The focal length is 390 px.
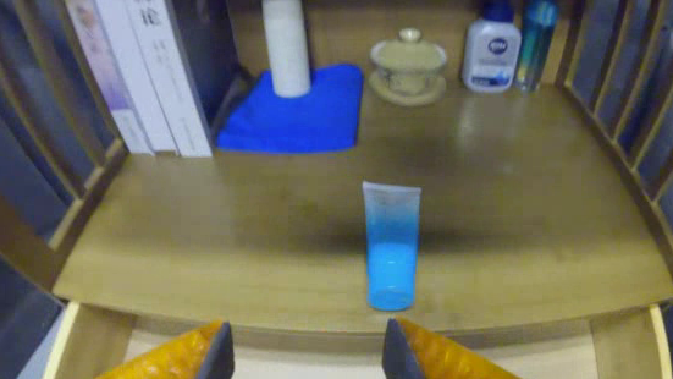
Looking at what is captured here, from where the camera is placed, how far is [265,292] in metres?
0.26

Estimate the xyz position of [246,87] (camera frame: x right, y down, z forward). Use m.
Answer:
(-0.106, -0.138, 0.443)

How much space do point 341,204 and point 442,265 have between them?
10.0 cm

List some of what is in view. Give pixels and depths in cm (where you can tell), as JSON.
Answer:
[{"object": "pulled-out drawer", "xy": [632, 361]}, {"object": "blue cloth", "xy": [296, 110], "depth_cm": 40.3}, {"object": "table", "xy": [529, 215], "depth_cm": 29.8}]

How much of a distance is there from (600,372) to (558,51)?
0.42 m

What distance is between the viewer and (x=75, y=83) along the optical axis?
0.962ft

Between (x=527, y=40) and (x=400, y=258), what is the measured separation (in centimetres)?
33.9

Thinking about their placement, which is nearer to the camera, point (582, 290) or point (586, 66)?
point (582, 290)

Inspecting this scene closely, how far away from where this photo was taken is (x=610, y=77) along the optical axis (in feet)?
1.04

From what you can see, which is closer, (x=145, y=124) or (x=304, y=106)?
(x=145, y=124)

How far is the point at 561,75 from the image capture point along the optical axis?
1.401ft

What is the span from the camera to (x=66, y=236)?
279mm

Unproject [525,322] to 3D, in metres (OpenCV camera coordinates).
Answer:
(0.129, 0.104, 0.230)

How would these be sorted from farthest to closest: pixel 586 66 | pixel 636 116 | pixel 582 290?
pixel 586 66, pixel 636 116, pixel 582 290

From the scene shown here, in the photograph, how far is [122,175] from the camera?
35.7cm

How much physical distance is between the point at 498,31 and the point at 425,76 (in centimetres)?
10.6

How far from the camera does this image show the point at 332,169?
1.150ft

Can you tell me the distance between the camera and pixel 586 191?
12.28 inches
